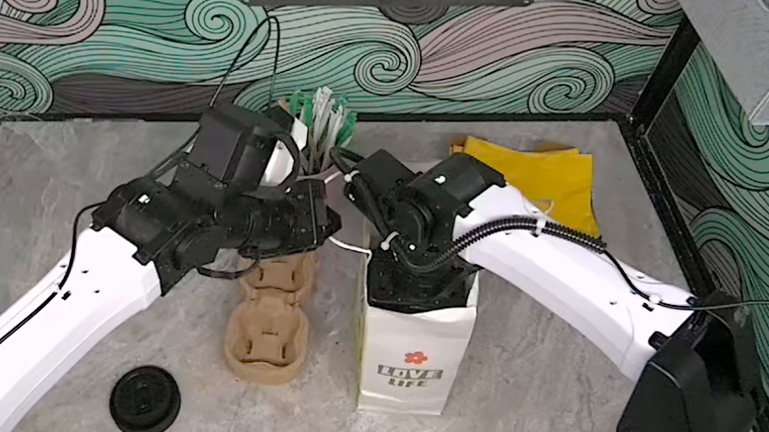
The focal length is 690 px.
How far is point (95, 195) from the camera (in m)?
1.123
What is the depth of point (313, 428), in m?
0.882
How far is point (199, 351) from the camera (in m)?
0.949
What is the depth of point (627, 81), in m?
1.212
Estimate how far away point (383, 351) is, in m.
0.780
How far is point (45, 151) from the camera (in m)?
1.191
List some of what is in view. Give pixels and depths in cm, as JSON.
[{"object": "brown pulp cup carrier", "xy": [265, 343], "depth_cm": 92.8}, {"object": "stack of black cup lids", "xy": [146, 400], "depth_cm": 87.5}]
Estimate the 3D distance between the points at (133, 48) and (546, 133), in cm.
73.8
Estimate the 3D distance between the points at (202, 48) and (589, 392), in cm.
78.6
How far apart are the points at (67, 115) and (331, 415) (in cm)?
72.9
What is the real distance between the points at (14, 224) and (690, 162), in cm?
110.3
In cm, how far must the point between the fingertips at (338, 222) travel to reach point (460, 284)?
14.2
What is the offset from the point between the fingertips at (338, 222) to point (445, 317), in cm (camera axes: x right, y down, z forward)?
10.4, 9.3, -4.8
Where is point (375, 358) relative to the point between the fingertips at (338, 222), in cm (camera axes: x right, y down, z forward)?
4.5, 15.8, 4.2
